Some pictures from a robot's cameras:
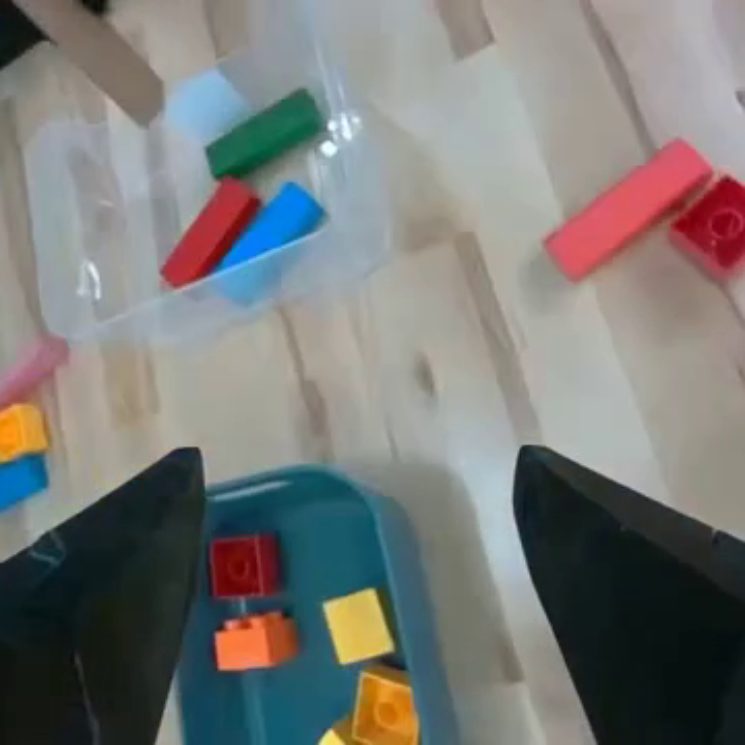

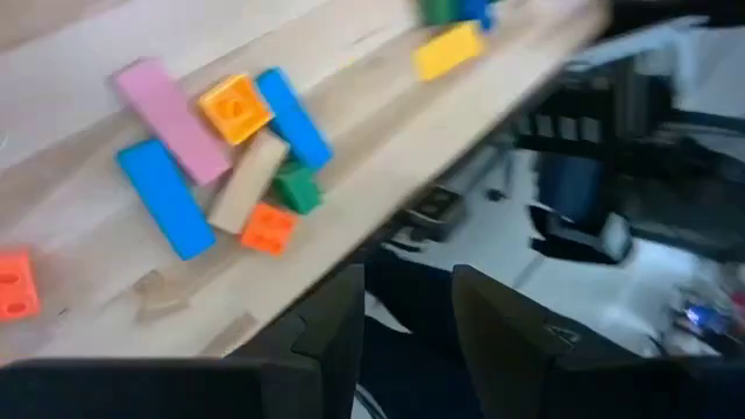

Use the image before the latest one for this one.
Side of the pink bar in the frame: right.
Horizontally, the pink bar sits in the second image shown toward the left.
